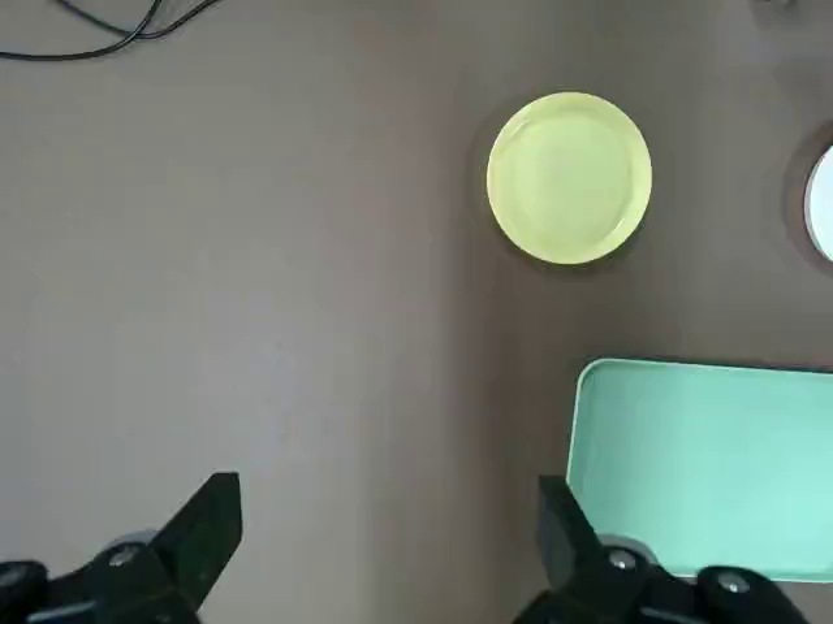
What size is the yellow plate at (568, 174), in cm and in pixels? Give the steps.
Real span: about 18.5 cm
Edges: (569, 92), (569, 263)
Apparent span = 263 - 92 = 171 px
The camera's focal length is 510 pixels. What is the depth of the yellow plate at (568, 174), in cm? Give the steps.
Distance from the camera = focal length * real span / apparent span = 510 * 18.5 / 171 = 55.2 cm
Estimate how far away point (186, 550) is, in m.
0.11
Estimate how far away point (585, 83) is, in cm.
56.4
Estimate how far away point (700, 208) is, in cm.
58.4
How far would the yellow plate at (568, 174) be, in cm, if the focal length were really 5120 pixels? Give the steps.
Distance from the camera = focal length * real span / apparent span = 5120 * 18.5 / 171 = 553.9 cm
